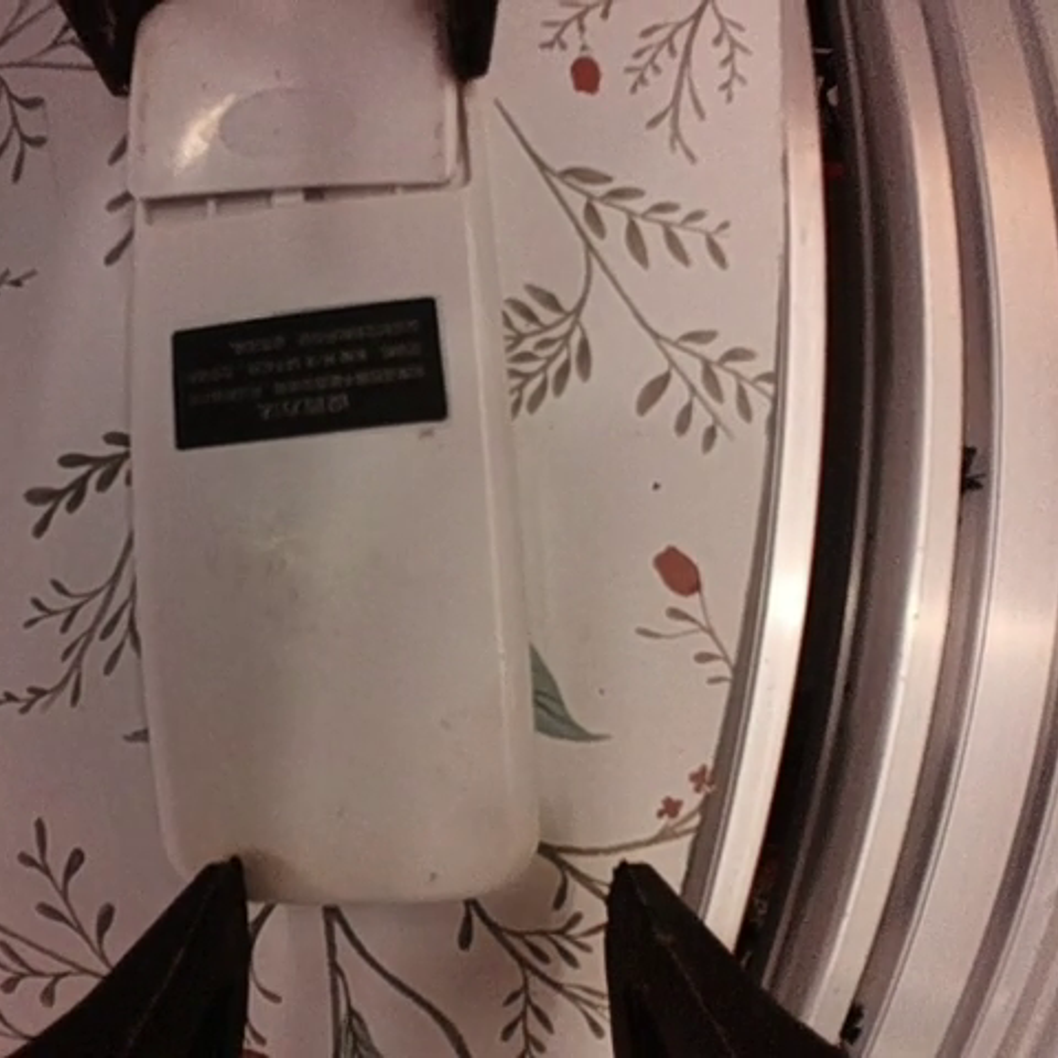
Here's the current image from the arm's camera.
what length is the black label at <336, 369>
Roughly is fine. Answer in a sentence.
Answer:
I'd guess 4 centimetres.
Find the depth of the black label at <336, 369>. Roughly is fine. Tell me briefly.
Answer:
Maybe 10 centimetres.
